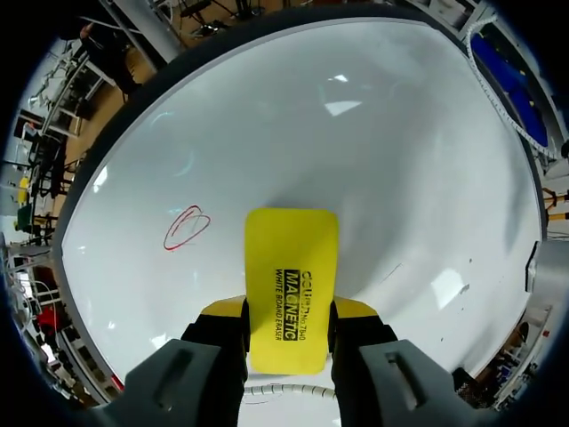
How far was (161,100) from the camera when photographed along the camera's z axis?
13.8cm

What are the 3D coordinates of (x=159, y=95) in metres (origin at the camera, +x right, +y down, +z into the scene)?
(-0.147, -0.139, 0.140)

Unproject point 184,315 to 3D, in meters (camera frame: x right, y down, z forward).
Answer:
(-0.090, 0.083, 0.126)

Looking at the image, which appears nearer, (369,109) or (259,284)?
(259,284)

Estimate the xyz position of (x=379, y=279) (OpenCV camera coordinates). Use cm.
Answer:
(6.4, 4.4, 11.7)

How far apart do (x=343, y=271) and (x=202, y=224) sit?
106 millimetres

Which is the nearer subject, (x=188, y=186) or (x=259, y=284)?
(x=259, y=284)

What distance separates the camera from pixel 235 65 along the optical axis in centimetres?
13.4

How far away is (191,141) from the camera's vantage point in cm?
13.2

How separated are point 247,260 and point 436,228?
0.139 metres

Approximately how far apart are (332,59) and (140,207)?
0.227 meters

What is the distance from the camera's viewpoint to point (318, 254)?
0.297ft

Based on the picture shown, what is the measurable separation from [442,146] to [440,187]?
4.1 centimetres

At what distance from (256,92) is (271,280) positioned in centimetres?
14.2

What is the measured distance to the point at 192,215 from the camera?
0.129 metres

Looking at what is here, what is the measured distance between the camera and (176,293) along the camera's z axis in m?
0.128

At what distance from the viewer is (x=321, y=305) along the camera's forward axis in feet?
0.286

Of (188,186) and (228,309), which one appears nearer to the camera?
(228,309)

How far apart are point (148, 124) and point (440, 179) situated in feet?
0.927

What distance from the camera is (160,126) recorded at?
136 mm

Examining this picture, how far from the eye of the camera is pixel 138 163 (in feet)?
0.448
